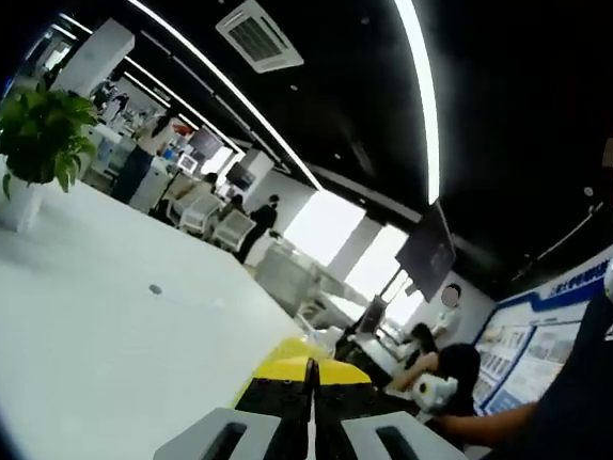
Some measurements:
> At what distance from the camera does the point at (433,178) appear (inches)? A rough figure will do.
85
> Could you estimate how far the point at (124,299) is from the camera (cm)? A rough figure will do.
37
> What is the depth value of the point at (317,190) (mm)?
6047
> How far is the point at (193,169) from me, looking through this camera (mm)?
3099
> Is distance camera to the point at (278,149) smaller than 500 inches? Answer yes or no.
Yes
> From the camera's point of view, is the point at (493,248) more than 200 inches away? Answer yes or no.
No
